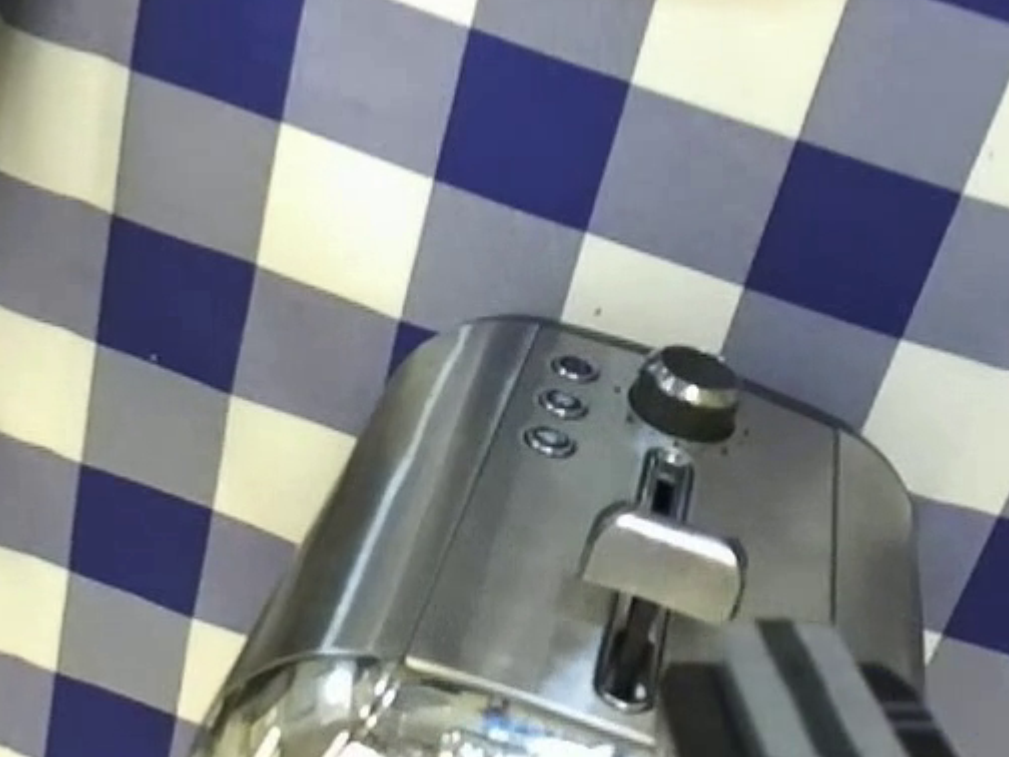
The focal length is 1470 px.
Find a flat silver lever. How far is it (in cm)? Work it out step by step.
Location: (663, 561)
Edges: (591, 541), (740, 589)
Apparent span = sqrt((740 - 591)**2 + (589 - 541)**2) = 157 px
Actual span ~ 2.9 cm
Depth = focal length * actual span / apparent span = 1470 * 2.9 / 157 = 27.2 cm
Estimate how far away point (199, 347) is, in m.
0.433
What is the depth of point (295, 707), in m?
0.273
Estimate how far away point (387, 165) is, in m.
0.397
